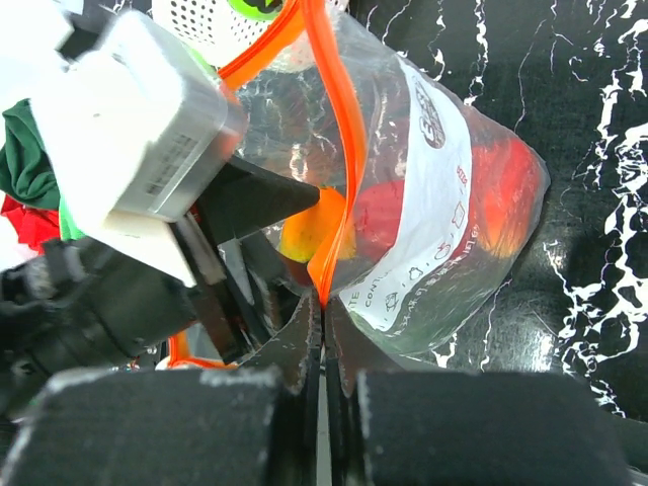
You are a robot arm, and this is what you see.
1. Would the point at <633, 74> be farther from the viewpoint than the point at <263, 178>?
Yes.
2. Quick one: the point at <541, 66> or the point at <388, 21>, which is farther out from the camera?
The point at <388, 21>.
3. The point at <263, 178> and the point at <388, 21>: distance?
Roughly 28.4 cm.
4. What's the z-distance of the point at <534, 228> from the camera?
Roughly 31.8 cm.
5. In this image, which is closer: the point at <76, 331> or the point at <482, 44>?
The point at <76, 331>.
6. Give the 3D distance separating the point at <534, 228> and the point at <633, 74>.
Roughly 13.0 cm.
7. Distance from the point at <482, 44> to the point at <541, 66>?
Roughly 5.5 cm.
